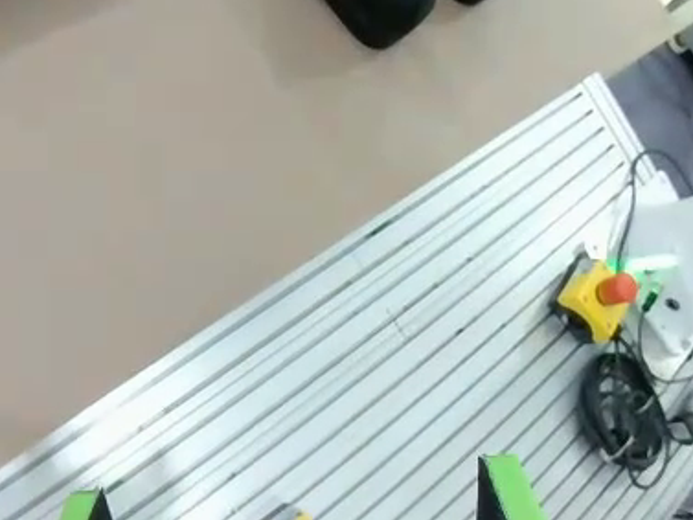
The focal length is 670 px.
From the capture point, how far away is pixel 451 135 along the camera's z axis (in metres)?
0.647

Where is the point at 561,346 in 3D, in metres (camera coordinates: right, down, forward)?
(0.279, 0.108, 0.828)

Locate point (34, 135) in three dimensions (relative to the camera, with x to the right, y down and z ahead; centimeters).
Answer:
(-24.4, -10.2, 48.1)

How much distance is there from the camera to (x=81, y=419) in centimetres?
58.3

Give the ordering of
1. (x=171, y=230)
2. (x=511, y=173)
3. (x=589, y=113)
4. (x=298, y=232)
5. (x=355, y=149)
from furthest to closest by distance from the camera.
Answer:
(x=589, y=113)
(x=511, y=173)
(x=355, y=149)
(x=298, y=232)
(x=171, y=230)

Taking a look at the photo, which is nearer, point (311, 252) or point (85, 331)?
point (85, 331)

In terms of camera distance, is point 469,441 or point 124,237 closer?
point 124,237

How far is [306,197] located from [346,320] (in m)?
0.189

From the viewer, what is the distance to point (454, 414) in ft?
2.449

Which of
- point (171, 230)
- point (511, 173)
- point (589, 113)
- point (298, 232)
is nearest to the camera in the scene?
point (171, 230)

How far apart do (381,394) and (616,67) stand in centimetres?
50.5

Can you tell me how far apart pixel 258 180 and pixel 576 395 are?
0.522 meters

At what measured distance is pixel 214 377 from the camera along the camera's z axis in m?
0.642

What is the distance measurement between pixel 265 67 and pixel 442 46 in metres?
0.199

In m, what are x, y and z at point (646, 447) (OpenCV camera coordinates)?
(0.409, 0.245, 0.817)

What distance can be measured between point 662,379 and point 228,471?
0.622 metres

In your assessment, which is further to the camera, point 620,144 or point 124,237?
point 620,144

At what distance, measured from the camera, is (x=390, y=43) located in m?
0.612

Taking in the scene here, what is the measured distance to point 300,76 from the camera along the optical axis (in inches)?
23.23

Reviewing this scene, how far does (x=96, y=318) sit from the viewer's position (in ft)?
1.561

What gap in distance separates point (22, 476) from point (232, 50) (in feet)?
1.435

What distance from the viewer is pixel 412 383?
0.731 m

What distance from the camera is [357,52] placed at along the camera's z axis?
621mm
